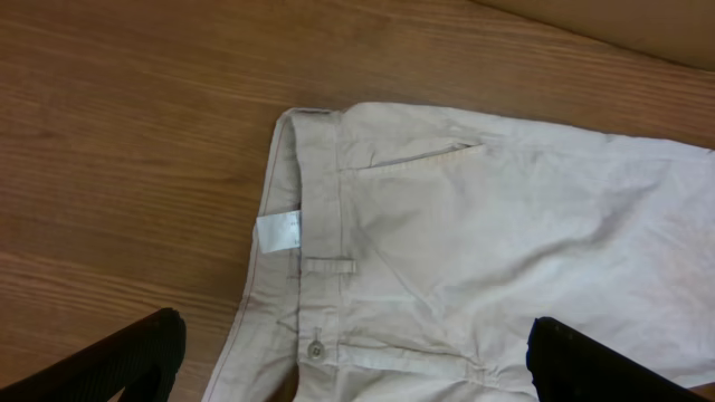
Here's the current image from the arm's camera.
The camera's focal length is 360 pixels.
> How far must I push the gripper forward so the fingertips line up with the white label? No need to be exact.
0.25 metres
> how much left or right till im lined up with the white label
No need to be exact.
left 0.08 metres
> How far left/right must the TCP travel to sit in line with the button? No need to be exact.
left 0.04 metres
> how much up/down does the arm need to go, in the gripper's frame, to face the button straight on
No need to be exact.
down 0.23 metres
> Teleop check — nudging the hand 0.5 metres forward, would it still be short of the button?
no
